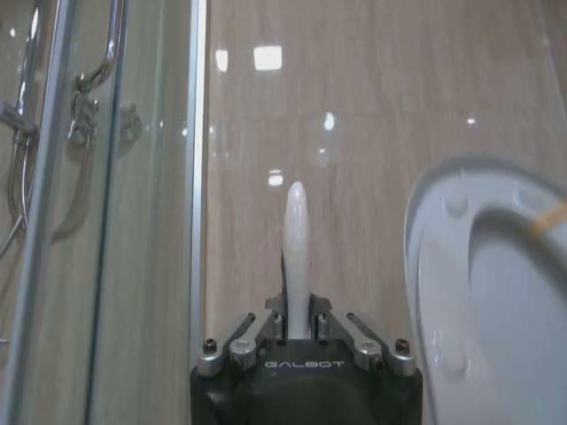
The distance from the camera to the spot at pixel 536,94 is 75.8 centimeters.
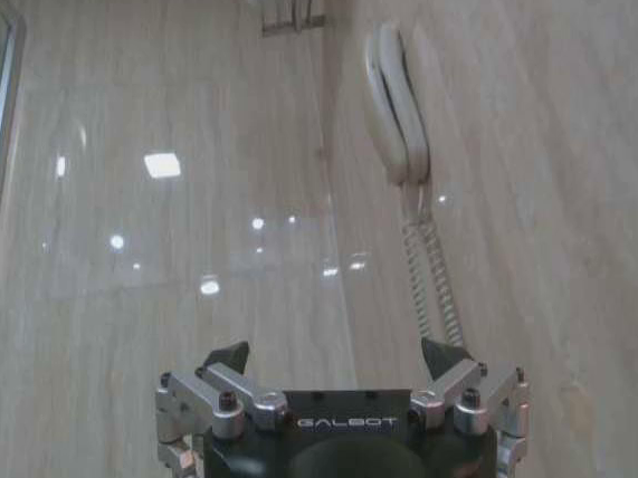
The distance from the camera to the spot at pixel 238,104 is 108.6 centimeters.
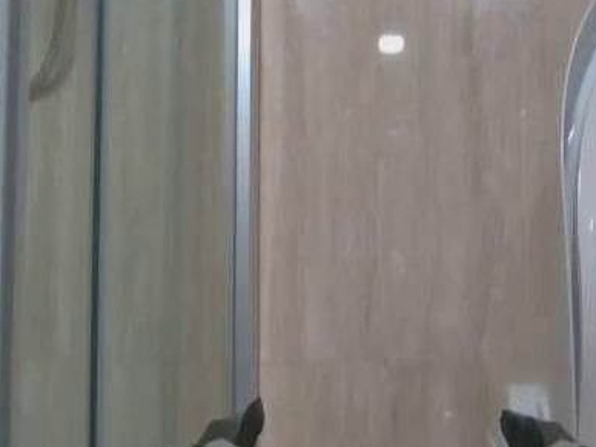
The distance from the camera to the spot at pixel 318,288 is 62.3 centimeters.
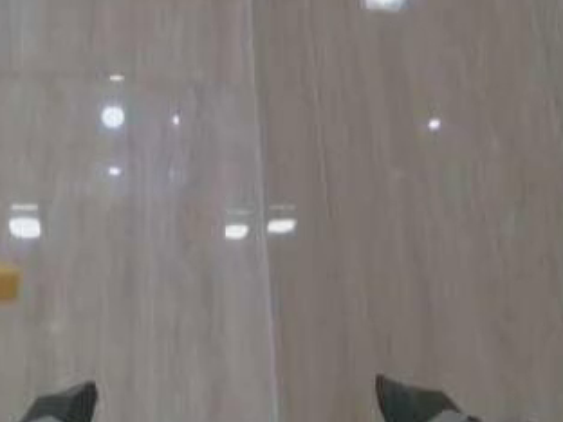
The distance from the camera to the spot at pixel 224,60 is 86.1 centimeters.
